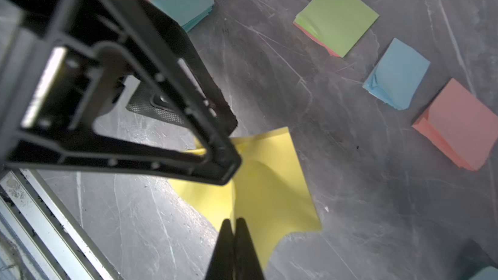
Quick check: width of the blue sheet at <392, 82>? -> 53mm.
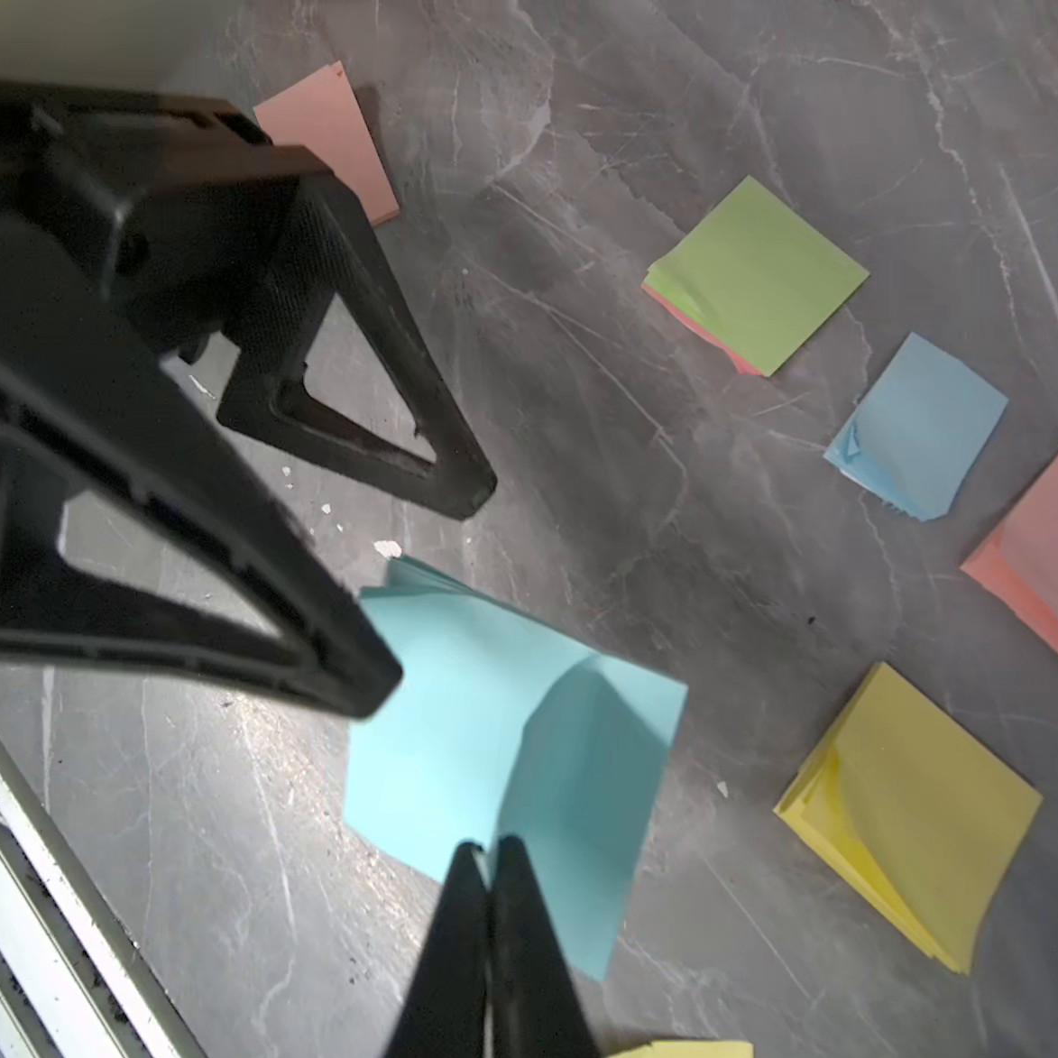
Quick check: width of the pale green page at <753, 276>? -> 73mm.
